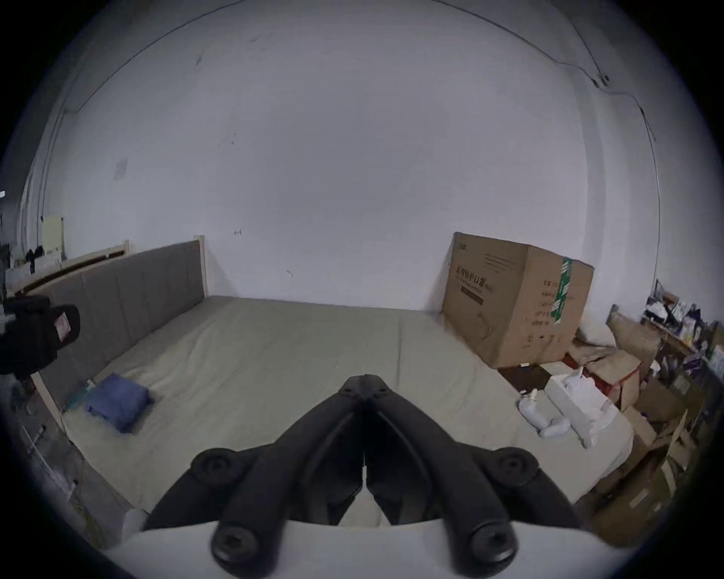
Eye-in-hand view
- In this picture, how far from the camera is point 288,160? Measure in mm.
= 967
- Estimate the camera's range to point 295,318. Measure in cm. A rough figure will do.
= 98
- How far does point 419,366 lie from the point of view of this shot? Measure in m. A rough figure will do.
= 0.71
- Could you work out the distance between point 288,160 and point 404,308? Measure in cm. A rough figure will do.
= 107
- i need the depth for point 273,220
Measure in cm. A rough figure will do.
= 106
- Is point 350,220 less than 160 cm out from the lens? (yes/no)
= Yes
